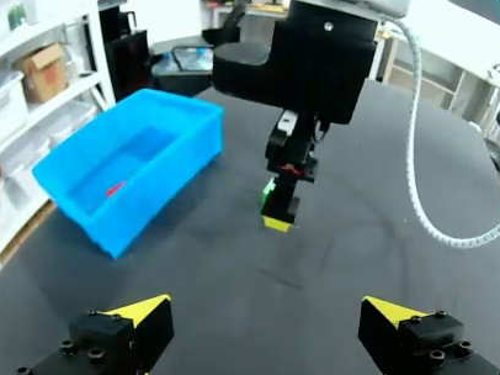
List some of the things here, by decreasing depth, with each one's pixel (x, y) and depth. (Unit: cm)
1. white storage bin: [64, 122], 107.3 cm
2. blue plastic bin: [111, 177], 32.4 cm

